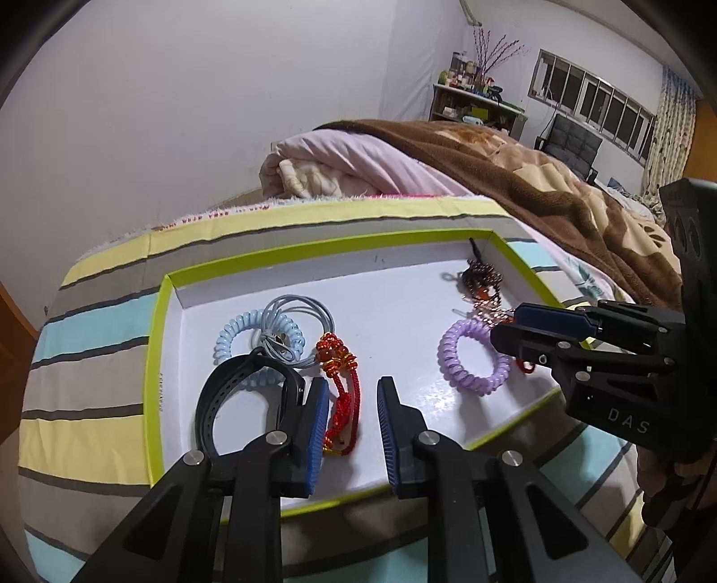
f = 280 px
How far into the scene is pixel (235, 232), counting from the camera? Answer: 23.6cm
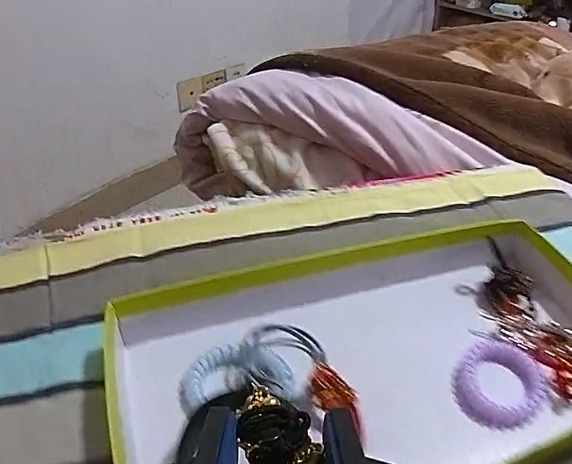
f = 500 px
How far into the scene is pixel (216, 386), counting from the camera? Answer: 24.3cm
